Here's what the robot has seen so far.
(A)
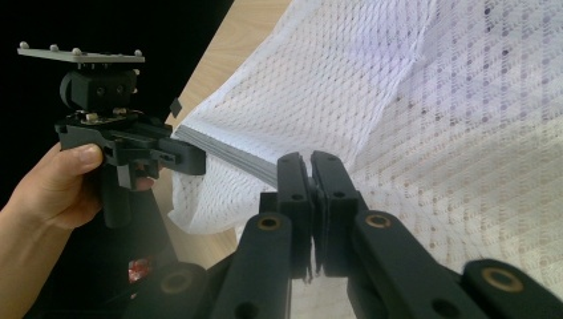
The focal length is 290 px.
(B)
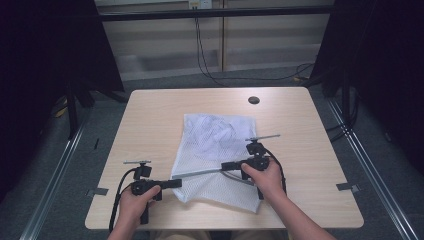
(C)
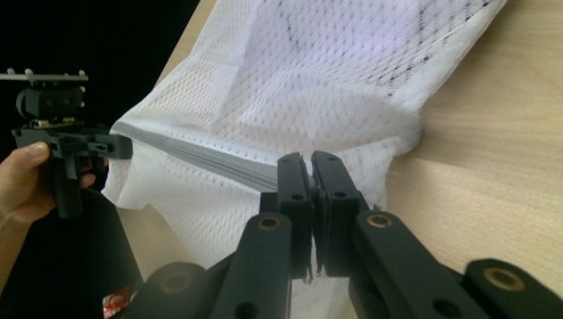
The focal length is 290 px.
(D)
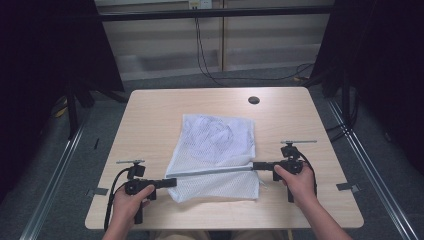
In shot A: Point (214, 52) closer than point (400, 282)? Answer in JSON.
{"estimate": false}

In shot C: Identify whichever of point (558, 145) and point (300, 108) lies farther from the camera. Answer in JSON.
{"estimate": "point (300, 108)"}

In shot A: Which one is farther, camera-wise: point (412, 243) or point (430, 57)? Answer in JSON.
{"estimate": "point (430, 57)"}

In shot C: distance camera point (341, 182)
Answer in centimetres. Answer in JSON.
{"estimate_cm": 8.5}

